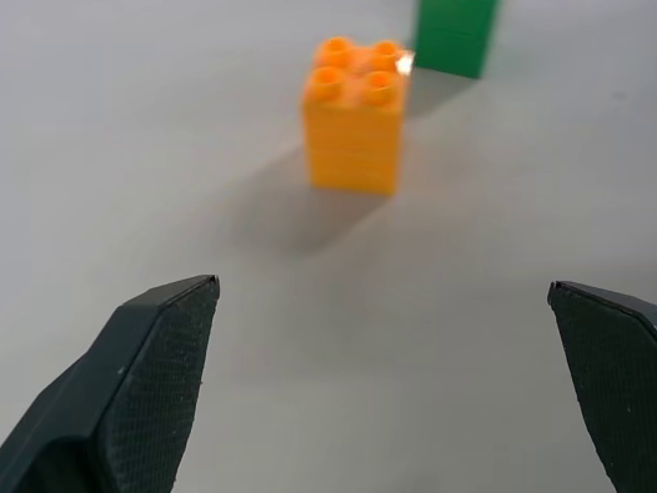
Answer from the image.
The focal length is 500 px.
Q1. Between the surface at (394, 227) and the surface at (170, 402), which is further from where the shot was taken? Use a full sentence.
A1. Between the surface at (170, 402) and the surface at (394, 227), the one lying at greater depth is the surface at (394, 227).

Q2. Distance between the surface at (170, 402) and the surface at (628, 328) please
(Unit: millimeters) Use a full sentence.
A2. The direct distance between the surface at (170, 402) and the surface at (628, 328) works out to 70 mm.

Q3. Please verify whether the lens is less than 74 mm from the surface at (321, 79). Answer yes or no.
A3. No

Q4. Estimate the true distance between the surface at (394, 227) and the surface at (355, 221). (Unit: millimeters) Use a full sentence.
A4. The actual distance between the surface at (394, 227) and the surface at (355, 221) is close to 14 mm.

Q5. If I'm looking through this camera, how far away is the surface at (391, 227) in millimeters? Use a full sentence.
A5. Looking through the camera, the surface at (391, 227) is about 177 mm away.

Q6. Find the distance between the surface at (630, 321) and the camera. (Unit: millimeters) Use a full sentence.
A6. The range from the camera to the surface at (630, 321) is 72 mm.

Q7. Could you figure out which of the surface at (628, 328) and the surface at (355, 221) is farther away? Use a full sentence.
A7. In this photo, of the surface at (628, 328) and the surface at (355, 221), the more distant one is the surface at (355, 221).

